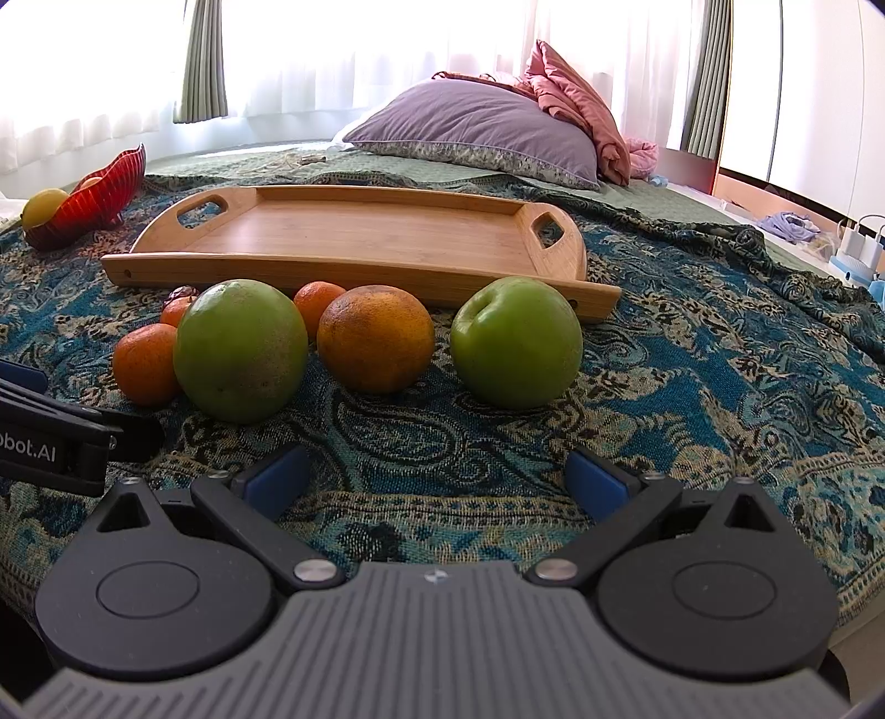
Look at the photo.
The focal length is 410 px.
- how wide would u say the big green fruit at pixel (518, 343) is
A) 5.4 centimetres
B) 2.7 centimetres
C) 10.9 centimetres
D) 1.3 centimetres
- A) 5.4 centimetres
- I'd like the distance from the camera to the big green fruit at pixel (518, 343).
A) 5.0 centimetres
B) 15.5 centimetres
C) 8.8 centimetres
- B) 15.5 centimetres
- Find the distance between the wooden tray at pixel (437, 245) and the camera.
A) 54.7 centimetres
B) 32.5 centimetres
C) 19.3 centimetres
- B) 32.5 centimetres
